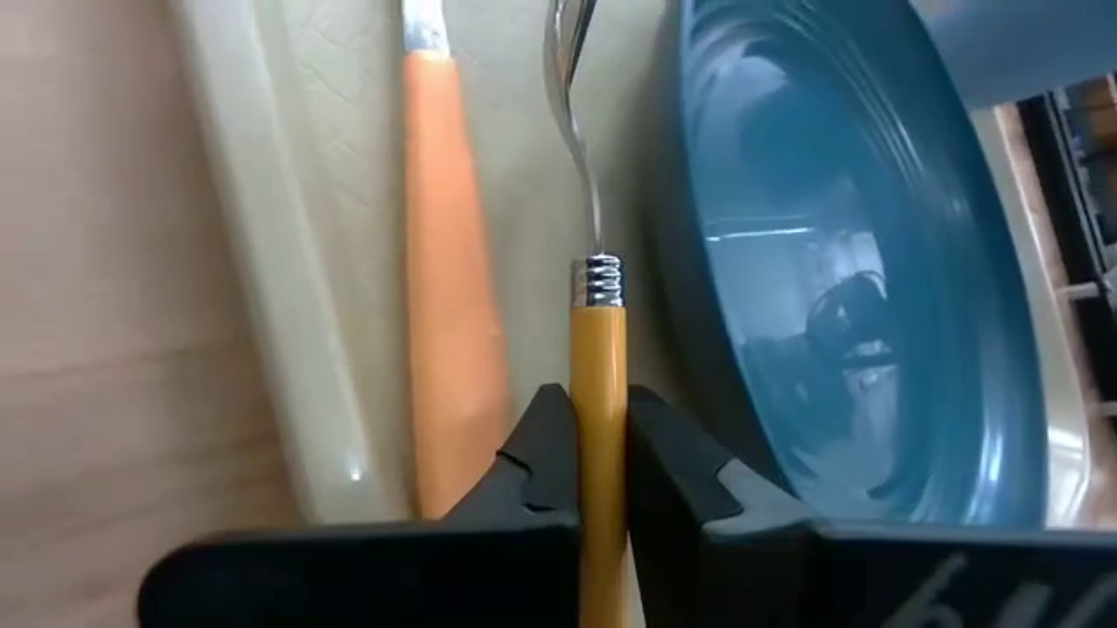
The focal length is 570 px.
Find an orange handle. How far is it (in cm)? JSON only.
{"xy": [459, 363], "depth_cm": 10.9}
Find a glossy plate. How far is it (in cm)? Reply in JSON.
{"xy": [847, 295], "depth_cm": 22.2}
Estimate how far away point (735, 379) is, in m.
0.128
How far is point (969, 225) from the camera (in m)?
0.259
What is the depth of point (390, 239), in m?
0.113
